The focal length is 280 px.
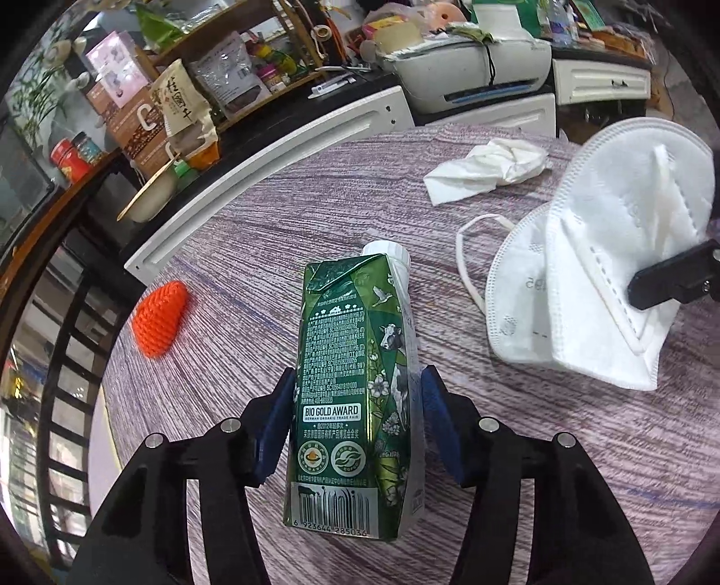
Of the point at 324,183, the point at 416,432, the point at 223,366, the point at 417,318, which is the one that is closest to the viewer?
the point at 416,432

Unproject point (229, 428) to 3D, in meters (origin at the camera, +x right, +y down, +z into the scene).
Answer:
(-0.041, 0.039, 0.073)

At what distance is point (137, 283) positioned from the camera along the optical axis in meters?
0.90

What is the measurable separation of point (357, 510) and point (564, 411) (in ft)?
0.33

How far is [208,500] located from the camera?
1.75 inches

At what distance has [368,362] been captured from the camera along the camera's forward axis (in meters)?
0.09

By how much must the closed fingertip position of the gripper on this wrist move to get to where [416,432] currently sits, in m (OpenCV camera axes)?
(0.021, 0.014, -0.037)

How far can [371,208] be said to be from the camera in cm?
22.1

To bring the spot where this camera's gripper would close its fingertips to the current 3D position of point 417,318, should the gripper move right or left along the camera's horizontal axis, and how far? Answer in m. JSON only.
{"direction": "right", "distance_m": 0.032}

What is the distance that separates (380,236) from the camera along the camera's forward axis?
19.9 cm

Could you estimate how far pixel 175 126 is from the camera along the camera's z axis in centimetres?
40.2

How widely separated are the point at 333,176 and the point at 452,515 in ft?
1.01

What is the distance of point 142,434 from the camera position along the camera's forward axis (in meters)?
0.18

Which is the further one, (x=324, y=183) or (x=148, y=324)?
(x=324, y=183)

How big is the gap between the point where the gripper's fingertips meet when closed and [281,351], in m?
0.07

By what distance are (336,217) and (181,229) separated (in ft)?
1.59

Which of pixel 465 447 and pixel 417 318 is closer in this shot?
pixel 465 447

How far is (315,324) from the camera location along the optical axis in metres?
0.11

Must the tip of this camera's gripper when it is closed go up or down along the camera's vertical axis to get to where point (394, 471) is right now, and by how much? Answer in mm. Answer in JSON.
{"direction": "down", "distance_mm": 19}

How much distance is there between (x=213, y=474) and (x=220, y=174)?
0.57 metres

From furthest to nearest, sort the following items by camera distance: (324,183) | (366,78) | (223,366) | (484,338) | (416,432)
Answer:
(366,78) → (324,183) → (223,366) → (484,338) → (416,432)

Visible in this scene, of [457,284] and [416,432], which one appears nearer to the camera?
[416,432]

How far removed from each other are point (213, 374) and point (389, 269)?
0.16 m

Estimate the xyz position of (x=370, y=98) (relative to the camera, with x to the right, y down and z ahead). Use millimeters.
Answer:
(17, -389, 423)

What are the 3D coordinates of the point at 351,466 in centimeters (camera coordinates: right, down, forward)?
(-0.3, 5.2, 7.6)

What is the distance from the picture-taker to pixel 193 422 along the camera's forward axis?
0.561 feet

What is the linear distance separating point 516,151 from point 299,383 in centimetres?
21.2
